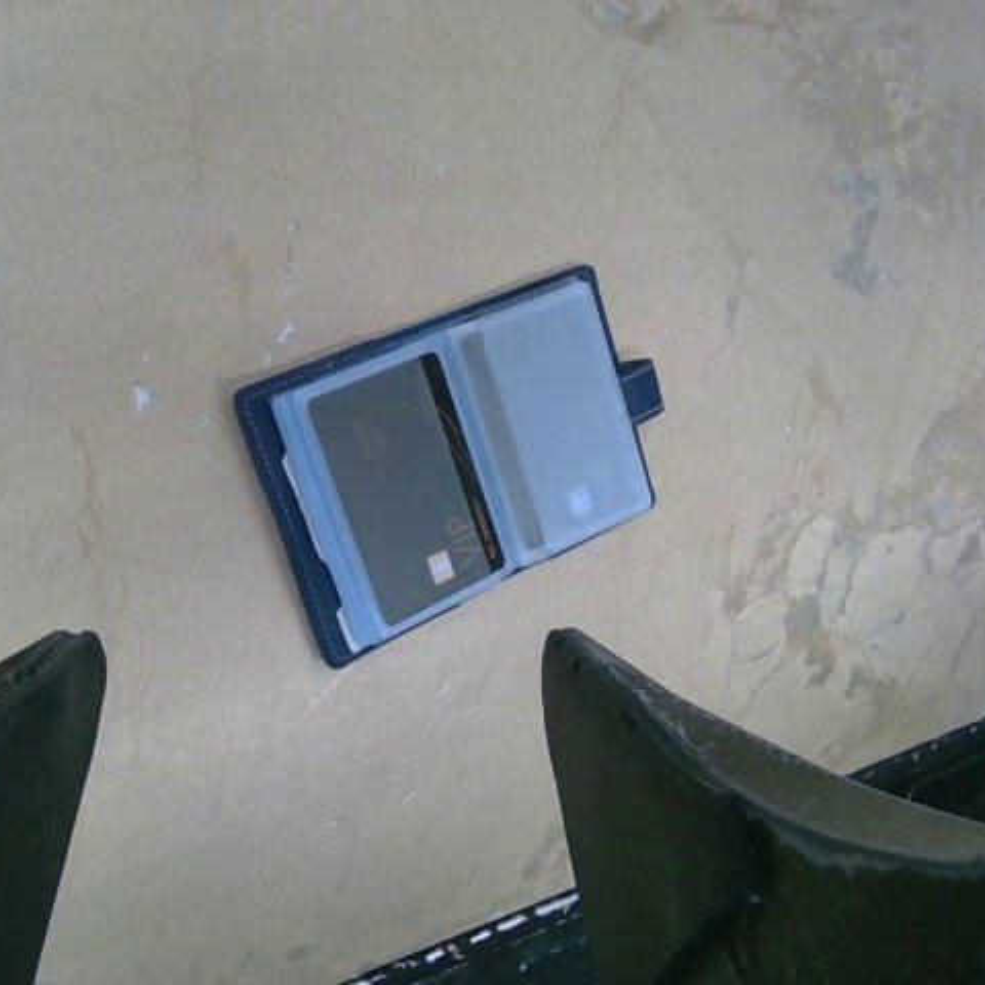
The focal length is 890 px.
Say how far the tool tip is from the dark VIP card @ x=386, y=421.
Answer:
17.0 centimeters
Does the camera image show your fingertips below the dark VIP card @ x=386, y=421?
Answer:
yes
